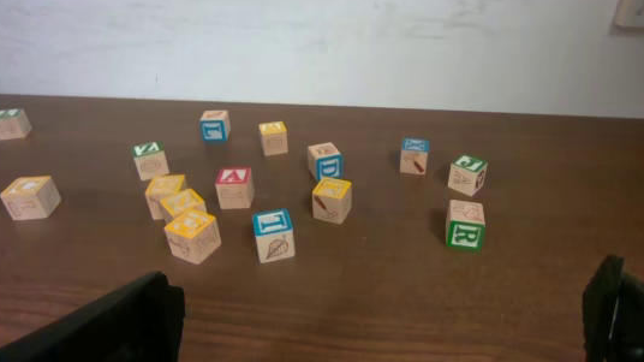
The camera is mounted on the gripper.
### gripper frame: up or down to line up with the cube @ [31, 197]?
The gripper should go down.

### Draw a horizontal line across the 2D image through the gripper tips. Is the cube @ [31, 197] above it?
Yes.

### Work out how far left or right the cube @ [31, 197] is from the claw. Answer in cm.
About 31.2 centimetres left, I think.

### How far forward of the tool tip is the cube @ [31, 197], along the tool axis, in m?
Approx. 0.238 metres.

